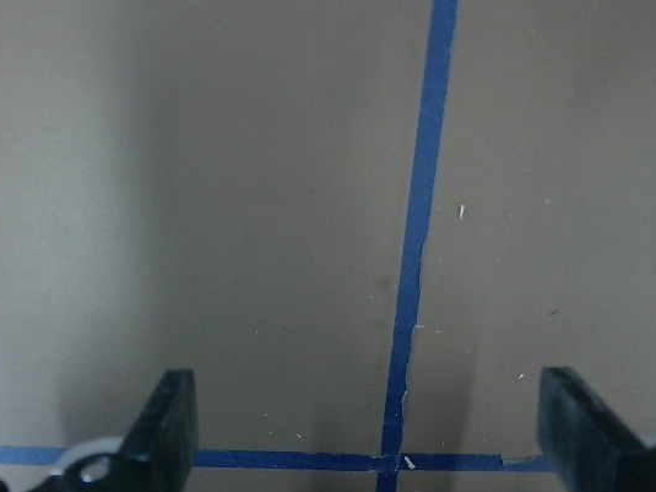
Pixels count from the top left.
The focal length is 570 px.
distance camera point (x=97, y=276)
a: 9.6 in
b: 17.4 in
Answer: a
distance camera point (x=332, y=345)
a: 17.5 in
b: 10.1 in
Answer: b
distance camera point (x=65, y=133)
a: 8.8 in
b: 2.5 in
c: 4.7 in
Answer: a
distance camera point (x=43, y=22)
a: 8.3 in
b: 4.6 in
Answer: a
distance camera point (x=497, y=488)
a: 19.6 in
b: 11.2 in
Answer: b
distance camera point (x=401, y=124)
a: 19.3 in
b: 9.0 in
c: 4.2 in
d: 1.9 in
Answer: b
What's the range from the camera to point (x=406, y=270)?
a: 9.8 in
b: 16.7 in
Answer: a
